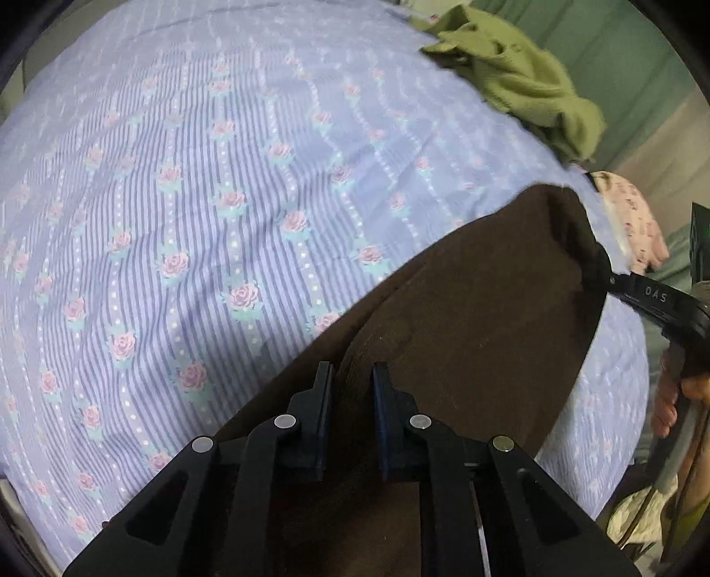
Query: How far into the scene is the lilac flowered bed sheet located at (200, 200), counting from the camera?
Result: 17.8 centimetres.
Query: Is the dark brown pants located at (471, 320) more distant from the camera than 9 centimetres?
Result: Yes.
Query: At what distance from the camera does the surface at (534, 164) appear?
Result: 35.0 centimetres.
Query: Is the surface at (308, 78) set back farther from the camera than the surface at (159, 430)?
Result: Yes.
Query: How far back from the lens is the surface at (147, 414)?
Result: 13.1 centimetres.
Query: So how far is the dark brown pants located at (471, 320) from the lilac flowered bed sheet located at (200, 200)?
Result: 21.6 centimetres.
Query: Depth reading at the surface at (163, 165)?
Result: 17.6 centimetres.
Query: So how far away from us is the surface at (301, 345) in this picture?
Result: 17.5 centimetres.
